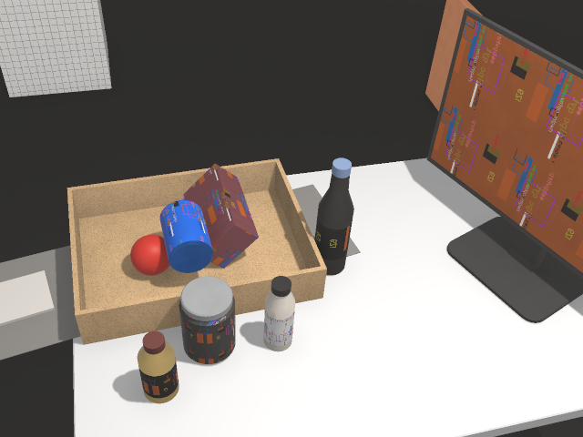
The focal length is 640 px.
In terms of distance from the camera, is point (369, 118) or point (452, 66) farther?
point (369, 118)

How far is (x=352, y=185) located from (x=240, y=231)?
0.34 m

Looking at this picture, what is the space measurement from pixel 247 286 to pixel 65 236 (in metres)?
1.47

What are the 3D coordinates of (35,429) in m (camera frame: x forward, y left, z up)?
(1.767, 0.703, -0.580)

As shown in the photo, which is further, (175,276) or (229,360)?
(175,276)

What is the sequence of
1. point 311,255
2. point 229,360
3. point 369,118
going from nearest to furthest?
point 229,360 < point 311,255 < point 369,118

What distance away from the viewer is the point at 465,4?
8.689ft

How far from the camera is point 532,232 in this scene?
1.11 m

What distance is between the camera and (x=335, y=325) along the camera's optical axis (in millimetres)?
1069

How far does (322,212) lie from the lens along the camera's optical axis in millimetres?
1058

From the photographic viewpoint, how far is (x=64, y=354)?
6.380ft

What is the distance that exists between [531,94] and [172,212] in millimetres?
611

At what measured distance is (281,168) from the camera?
124.1 cm

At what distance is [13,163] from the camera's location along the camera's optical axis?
101.54 inches

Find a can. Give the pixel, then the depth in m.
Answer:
(186, 237), 1.035 m

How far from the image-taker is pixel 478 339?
3.490 feet

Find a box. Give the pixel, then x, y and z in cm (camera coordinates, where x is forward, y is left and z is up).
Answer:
(223, 214), at (110.6, 11.7, 0.7)

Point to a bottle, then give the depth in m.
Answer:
(279, 315), 0.961 m

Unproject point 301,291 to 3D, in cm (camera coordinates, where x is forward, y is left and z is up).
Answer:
(108.0, -1.6, -12.3)

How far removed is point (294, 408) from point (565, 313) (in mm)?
510
